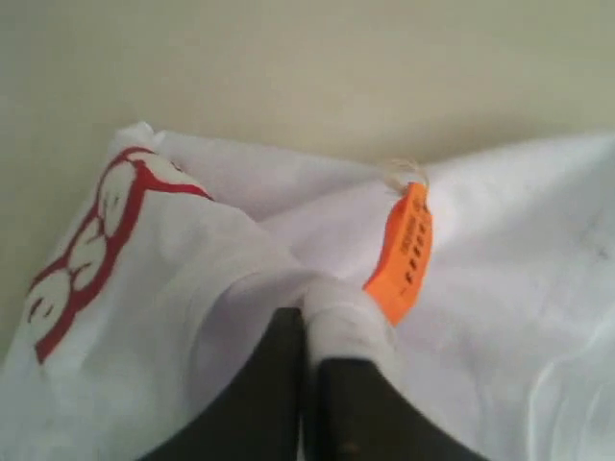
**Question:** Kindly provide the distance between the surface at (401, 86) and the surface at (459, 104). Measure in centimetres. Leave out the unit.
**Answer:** 3

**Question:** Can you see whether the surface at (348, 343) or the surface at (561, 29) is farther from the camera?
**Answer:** surface at (561, 29)

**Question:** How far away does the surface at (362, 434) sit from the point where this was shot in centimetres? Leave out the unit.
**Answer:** 7

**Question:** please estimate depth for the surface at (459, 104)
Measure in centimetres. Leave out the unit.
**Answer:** 20

